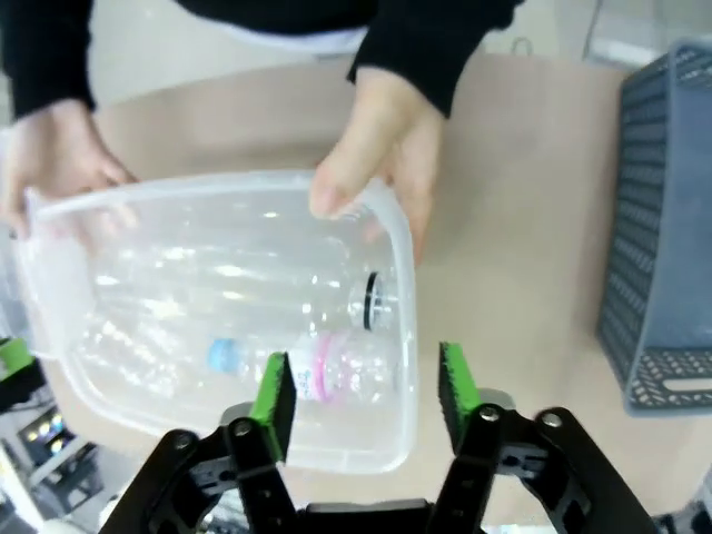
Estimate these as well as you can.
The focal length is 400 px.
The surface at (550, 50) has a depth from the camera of 104.8 centimetres.
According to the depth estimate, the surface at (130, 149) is 44.2 centimetres from the camera.
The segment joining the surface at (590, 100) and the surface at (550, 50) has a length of 99.8 centimetres.
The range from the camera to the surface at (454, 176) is 36.9 centimetres.
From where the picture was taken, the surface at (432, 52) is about 20.4 centimetres away.
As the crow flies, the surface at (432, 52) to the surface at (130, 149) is 40.8 centimetres.
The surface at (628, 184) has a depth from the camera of 30.6 centimetres.
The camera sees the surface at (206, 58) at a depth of 130.1 centimetres.
